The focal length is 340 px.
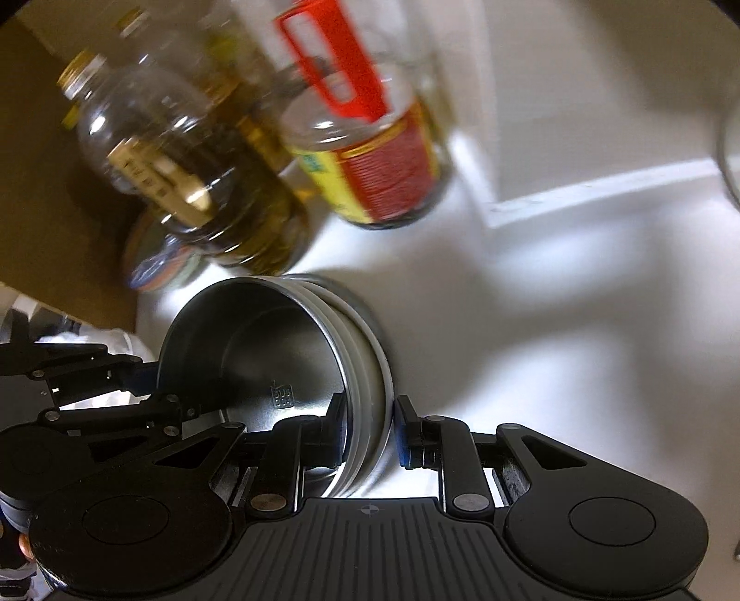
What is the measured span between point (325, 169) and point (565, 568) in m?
0.260

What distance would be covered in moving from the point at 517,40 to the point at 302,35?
11.7 centimetres

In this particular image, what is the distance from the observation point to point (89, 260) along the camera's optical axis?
33.6 cm

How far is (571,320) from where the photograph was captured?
24.0 cm

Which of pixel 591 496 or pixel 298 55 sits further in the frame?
pixel 298 55

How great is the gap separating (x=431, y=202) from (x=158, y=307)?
35.6 centimetres

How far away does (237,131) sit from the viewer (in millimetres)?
235

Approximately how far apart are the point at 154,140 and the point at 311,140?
111 millimetres

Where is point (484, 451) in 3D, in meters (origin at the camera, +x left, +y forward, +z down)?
(-0.034, 0.083, 0.037)

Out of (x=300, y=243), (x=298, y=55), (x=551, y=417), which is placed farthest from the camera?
(x=300, y=243)

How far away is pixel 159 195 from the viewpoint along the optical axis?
0.676 feet

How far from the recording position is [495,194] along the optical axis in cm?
23.6

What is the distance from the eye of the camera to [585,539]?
39 mm

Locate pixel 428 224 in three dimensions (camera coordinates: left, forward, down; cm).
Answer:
(-6.5, 31.0, -8.5)

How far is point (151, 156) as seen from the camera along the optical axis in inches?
7.09

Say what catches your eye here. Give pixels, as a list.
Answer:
- cardboard box [46,185]

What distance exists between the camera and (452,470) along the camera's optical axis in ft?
0.218

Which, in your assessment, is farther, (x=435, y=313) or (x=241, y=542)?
(x=435, y=313)
